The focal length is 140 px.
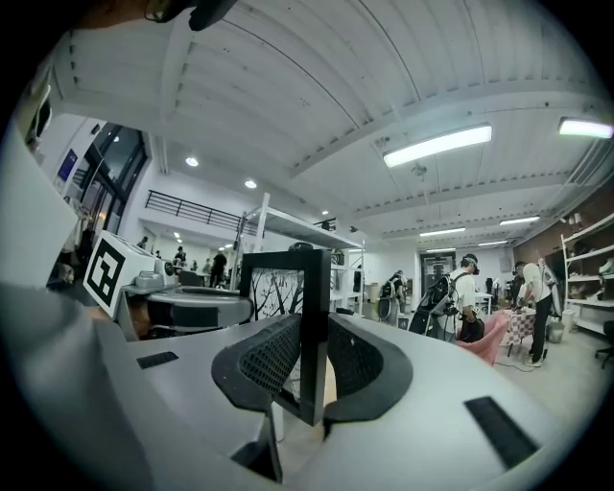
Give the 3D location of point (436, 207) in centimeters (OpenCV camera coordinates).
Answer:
(287.6, -87.9, 277.3)

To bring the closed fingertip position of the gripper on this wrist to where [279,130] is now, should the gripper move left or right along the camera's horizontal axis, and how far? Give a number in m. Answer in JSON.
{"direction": "left", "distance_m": 0.414}

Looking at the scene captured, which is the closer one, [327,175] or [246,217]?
[246,217]

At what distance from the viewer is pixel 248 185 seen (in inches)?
239.40

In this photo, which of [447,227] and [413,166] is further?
[447,227]

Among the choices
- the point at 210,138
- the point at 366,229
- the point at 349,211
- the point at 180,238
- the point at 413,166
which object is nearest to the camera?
the point at 210,138

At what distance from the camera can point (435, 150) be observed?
106.1cm

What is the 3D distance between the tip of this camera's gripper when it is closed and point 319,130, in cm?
198.4

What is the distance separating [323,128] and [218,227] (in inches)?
275.38

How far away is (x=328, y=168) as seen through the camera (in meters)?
2.164

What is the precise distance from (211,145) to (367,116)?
2015 mm

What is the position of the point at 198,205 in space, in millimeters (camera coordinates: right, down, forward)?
(-5555, -1887, 5786)

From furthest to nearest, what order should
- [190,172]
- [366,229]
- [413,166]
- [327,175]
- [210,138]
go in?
[190,172]
[366,229]
[327,175]
[413,166]
[210,138]

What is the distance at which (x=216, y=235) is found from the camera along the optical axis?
636.8 centimetres

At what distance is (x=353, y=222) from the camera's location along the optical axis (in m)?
3.764

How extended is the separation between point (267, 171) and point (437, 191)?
3.116 metres

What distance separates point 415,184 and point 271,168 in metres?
2.510

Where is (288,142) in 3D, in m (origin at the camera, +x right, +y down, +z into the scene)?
(-0.338, -1.362, 1.681)

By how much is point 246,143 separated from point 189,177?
6.665 m

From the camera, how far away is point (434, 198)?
90.69 inches

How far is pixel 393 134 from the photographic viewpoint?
4.455 ft

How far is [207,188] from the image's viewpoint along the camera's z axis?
19.794 feet

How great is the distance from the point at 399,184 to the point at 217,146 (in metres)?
2.984

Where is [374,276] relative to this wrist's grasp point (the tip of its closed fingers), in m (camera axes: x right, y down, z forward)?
(2.706, 1.359, 5.987)

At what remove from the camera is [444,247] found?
443.2 cm

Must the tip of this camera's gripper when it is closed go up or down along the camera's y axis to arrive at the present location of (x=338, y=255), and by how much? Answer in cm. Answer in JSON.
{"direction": "down", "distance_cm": 10.3}

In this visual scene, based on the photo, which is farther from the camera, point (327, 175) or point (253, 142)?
point (327, 175)
